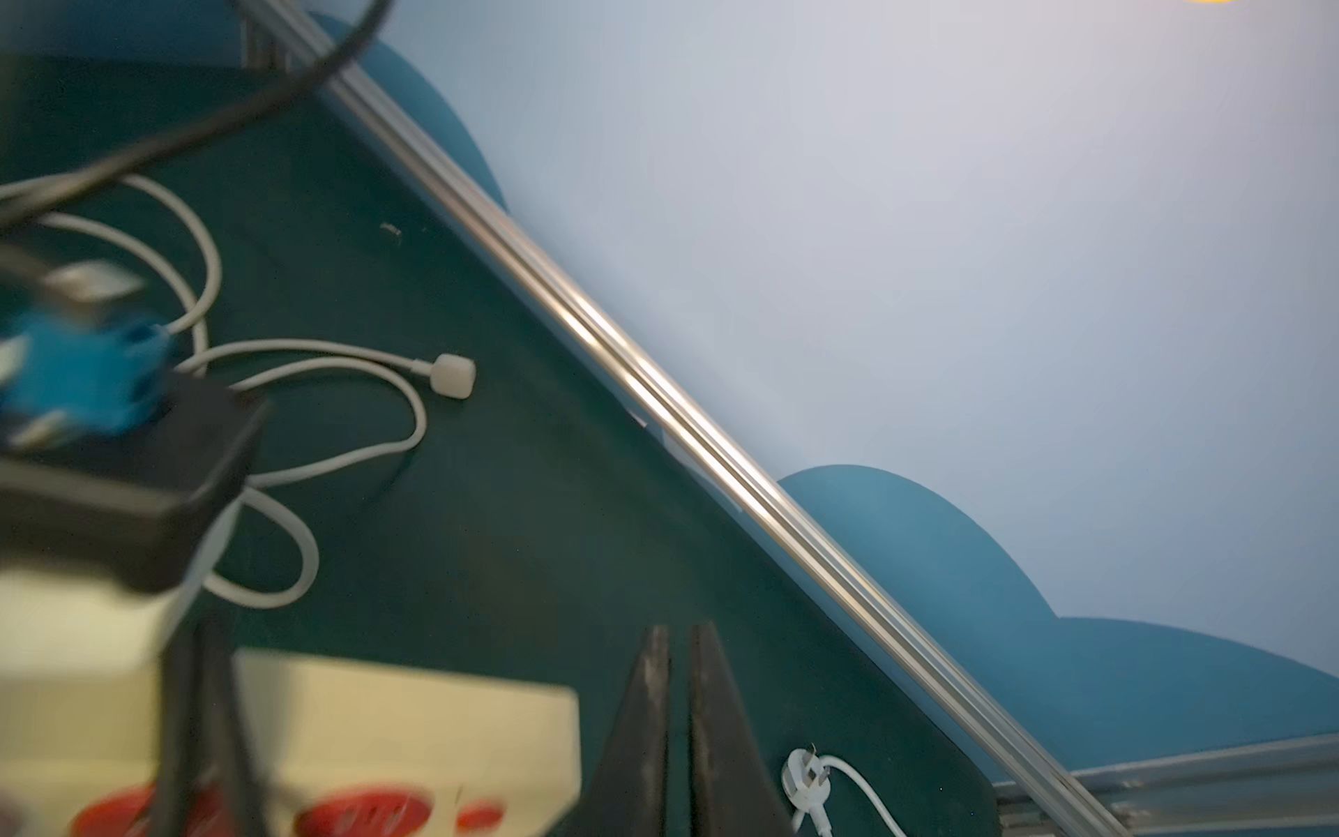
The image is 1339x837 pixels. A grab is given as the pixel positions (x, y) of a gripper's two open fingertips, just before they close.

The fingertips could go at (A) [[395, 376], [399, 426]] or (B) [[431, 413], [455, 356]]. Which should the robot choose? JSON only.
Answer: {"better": "B", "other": "misses"}

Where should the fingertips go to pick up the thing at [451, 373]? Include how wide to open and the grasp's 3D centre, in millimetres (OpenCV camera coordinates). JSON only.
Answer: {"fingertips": [[429, 359], [433, 405]], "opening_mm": 50, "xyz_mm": [-219, -13, 432]}

